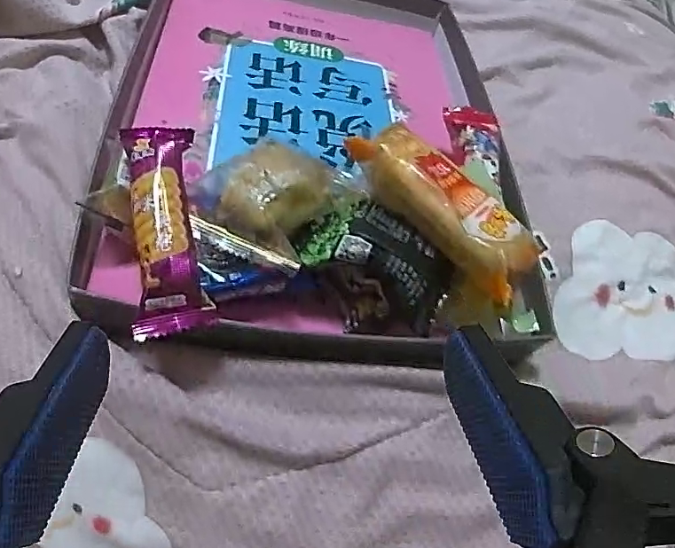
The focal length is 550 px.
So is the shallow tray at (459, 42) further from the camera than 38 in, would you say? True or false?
False

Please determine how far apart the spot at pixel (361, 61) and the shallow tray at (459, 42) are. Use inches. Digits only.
3.2

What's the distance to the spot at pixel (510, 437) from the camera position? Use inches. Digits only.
3.4

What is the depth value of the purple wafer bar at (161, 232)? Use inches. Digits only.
7.8

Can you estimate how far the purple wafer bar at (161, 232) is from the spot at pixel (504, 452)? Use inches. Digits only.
6.0

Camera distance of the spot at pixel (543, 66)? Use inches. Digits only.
17.8

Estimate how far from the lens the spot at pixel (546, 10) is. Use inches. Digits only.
20.7

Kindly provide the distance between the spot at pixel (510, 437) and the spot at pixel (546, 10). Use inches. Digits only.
22.7

